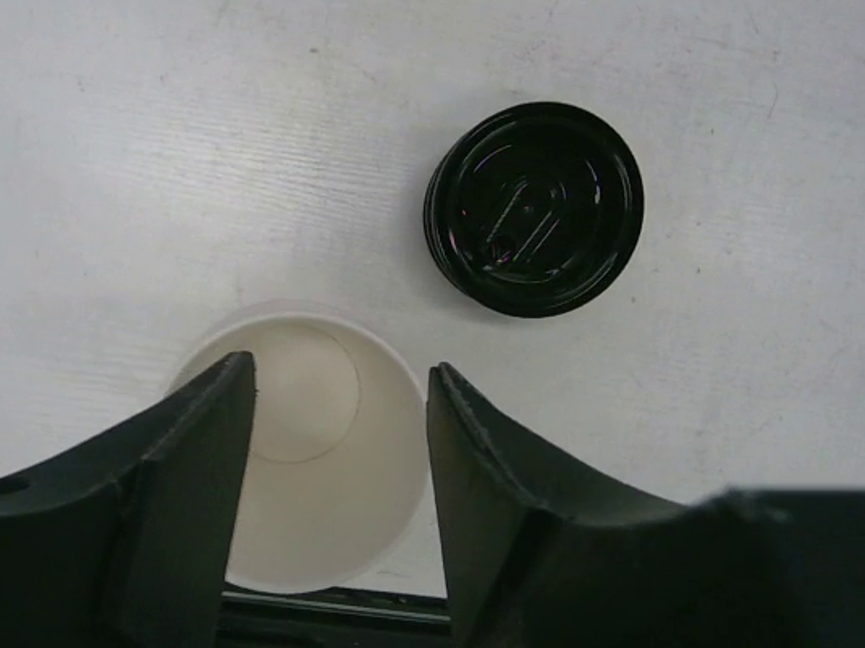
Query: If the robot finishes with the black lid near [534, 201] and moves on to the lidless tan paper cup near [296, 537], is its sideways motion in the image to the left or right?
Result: left
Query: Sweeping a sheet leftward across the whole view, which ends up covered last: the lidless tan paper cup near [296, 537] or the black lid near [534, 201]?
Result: the lidless tan paper cup
